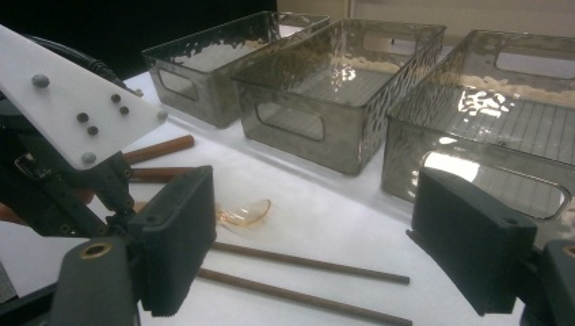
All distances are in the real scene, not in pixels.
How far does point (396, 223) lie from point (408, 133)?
7.4 cm

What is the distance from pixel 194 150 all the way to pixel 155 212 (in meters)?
0.290

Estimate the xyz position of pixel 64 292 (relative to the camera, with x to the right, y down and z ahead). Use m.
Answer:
(-0.039, 0.022, 0.051)

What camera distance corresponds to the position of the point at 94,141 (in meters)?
0.147

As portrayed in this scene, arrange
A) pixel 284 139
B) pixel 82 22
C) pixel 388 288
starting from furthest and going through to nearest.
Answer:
pixel 82 22
pixel 284 139
pixel 388 288

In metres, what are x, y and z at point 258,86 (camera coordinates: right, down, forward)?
(-0.028, -0.076, 0.290)

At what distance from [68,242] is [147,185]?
82mm

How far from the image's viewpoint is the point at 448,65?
326 mm

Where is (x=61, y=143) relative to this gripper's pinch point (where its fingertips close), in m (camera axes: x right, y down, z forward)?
(-0.114, -0.016, 0.024)

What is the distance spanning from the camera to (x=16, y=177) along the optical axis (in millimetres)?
157

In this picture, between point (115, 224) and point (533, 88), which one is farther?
point (533, 88)

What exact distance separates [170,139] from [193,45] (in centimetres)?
18.2

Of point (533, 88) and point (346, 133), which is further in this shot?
point (533, 88)

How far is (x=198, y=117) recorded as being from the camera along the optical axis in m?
0.397

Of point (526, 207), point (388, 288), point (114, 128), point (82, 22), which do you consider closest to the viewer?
point (114, 128)

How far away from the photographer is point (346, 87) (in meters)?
0.440

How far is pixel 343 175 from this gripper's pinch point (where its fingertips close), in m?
0.184

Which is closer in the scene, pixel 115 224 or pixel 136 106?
pixel 136 106

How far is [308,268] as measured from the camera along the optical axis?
21.6 cm

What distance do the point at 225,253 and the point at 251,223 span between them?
1.33 inches

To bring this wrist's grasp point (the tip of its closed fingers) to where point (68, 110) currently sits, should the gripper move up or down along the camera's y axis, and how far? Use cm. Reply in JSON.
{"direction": "up", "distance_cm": 3.1}

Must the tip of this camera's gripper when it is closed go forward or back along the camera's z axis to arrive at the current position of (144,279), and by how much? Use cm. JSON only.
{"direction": "back", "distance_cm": 4.6}

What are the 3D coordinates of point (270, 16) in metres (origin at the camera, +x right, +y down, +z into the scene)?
(-0.031, -0.276, 0.555)

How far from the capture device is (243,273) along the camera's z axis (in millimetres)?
216

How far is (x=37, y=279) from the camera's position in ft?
0.749

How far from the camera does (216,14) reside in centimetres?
132.7

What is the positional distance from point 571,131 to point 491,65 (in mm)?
118
